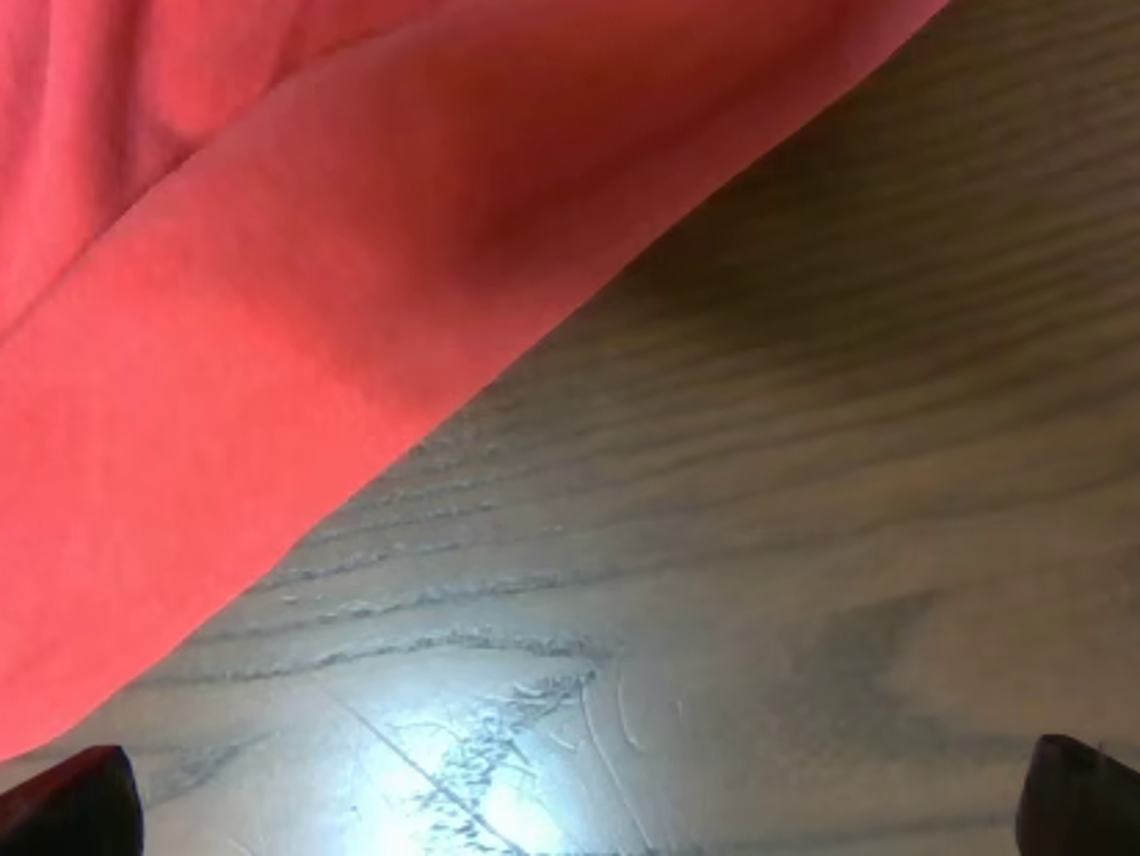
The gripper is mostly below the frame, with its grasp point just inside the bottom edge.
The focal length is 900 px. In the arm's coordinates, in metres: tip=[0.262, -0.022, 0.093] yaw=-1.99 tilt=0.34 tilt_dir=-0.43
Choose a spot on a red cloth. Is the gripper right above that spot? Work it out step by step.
Red cloth: at (133, 244)
Going straight down, the gripper lands at: (571, 602)
Error right in the picture ≈ -0.092 m
Error up in the picture ≈ 0.077 m
Picture right, in the arm's axes = (cos(yaw), sin(yaw)) = (cos(-1.99), sin(-1.99)) = (-0.407, -0.913)
Picture up, in the arm's axes = (-sin(yaw), cos(yaw)) = (0.913, -0.407)
Move = error right * picture right + error up * picture up = -0.092 * (-0.407, -0.913) + 0.077 * (0.913, -0.407) = (0.108, 0.053) m
New position = tip + move = (0.262, -0.022) + (0.108, 0.053) = (0.370, 0.031) m
Distance to move = sqrt(0.108^2 + 0.053^2) = 0.120 m
Lined up (within 0.02 m)? 0.120 >= 0.02, so no
